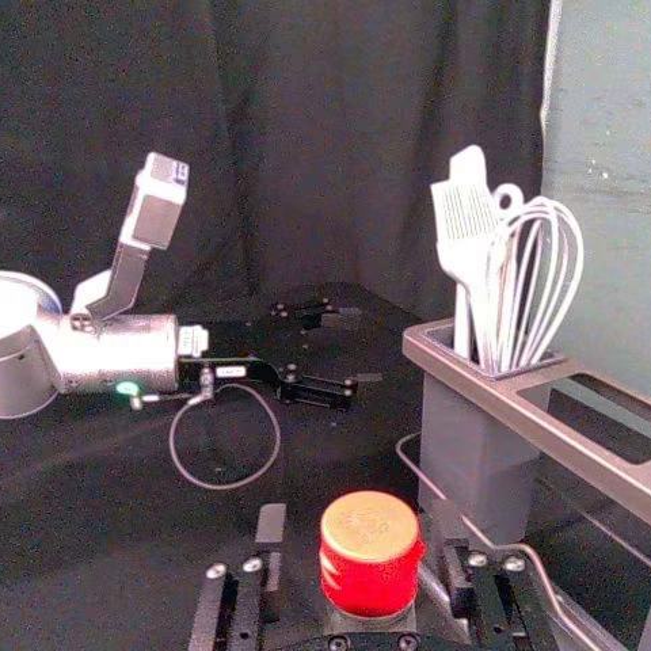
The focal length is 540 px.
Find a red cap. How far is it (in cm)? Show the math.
Position in the image: (370, 555)
Opposite edges: (372, 491), (372, 616)
Span in pixels = 616 − 491 = 125 px
True span ≈ 3.5 cm
Distance from the camera = focal length × true span / span in pixels = 540 × 3.5 / 125 = 15.1 cm
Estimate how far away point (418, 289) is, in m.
0.953
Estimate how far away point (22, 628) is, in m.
0.323
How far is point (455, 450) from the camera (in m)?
0.300
